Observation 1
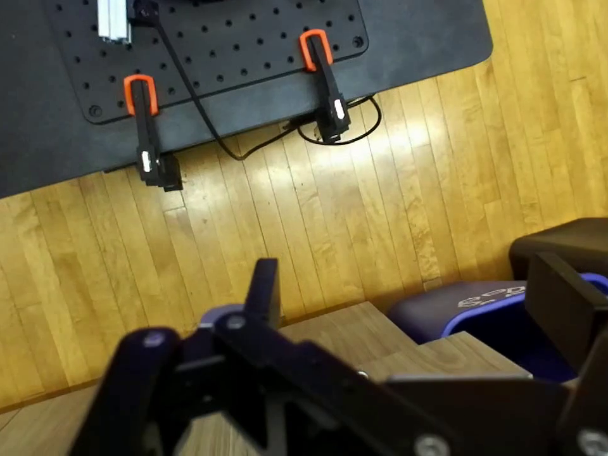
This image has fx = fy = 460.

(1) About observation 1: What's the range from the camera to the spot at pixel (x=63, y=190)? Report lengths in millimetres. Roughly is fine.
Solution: 1155 mm
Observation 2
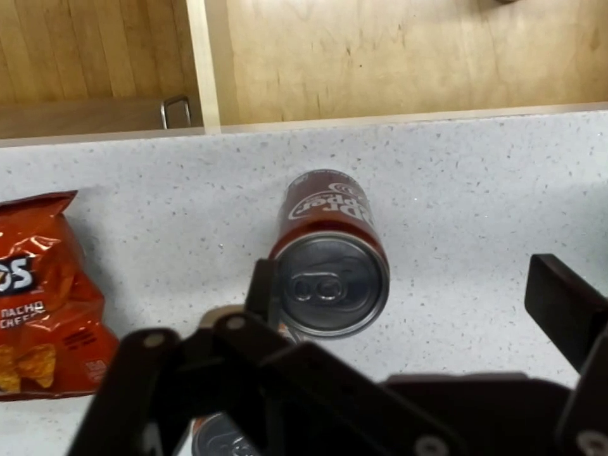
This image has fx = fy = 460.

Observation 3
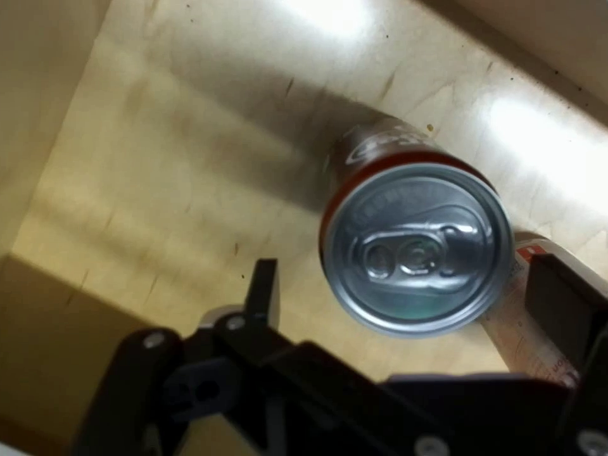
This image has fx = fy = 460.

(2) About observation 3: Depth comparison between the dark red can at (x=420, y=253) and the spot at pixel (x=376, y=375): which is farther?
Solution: the spot at pixel (x=376, y=375)
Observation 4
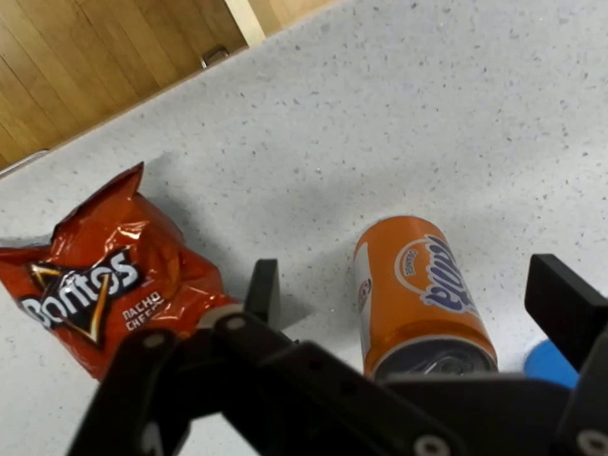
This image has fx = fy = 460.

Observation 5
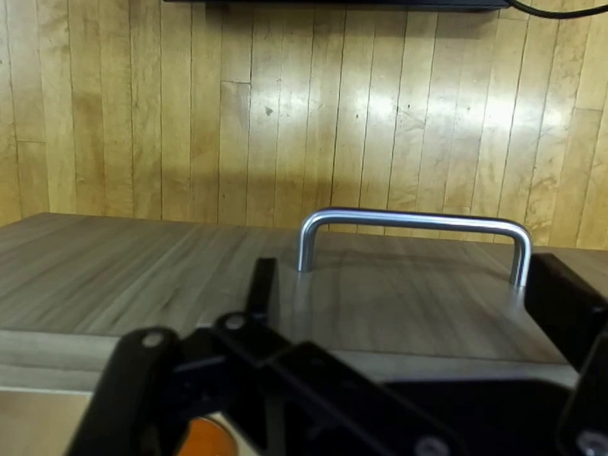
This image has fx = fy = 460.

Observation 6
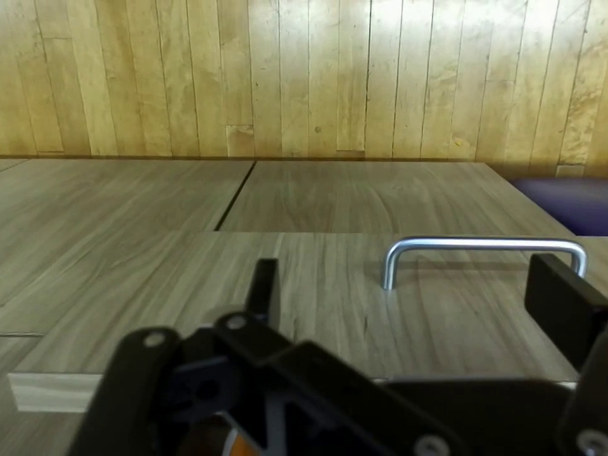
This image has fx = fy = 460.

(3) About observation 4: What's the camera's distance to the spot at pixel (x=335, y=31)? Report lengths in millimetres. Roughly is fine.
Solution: 221 mm
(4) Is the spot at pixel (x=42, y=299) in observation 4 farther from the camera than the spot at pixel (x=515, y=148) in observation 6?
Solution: no
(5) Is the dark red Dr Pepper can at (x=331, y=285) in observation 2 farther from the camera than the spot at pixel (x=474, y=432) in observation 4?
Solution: yes
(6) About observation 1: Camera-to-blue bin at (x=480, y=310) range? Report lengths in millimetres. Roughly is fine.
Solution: 828 mm
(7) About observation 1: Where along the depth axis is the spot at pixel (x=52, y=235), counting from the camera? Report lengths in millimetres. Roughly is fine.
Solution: 1160 mm
